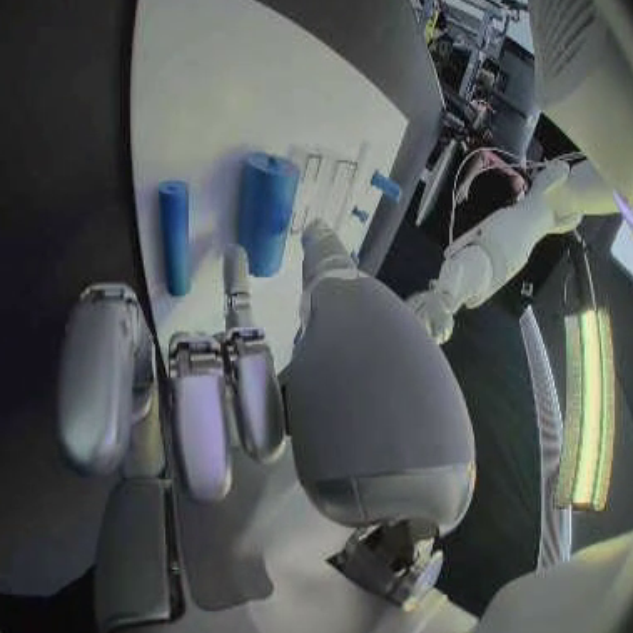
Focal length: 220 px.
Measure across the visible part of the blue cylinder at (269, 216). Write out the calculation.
Physical size ≈ 3.0 cm
Opposite edges: (239, 210), (289, 220)
Size in the image = sqrt((289 - 239)^2 + (220 - 210)^2) = 51 px
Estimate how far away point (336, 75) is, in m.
0.14
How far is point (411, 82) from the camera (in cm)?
23.1
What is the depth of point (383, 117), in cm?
22.0
